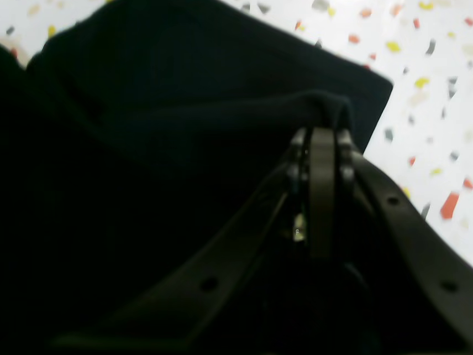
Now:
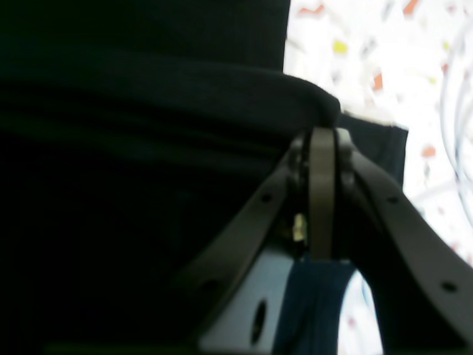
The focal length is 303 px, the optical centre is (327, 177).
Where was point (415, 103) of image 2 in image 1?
hidden
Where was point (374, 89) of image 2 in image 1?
hidden
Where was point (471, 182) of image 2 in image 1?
out of view
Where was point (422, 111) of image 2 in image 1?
out of view
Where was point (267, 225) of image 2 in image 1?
on the gripper
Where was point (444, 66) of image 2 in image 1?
out of view
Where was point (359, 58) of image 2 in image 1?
hidden
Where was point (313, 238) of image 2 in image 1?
on the gripper
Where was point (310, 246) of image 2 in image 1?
on the gripper
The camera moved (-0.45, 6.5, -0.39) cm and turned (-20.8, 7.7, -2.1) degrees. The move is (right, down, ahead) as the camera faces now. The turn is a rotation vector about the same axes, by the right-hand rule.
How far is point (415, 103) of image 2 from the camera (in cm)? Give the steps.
In image 1: hidden, so can't triangulate
Estimated depth ≈ 21.1 cm
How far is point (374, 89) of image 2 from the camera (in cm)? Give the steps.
In image 1: hidden, so can't triangulate
Estimated depth ≈ 20.1 cm
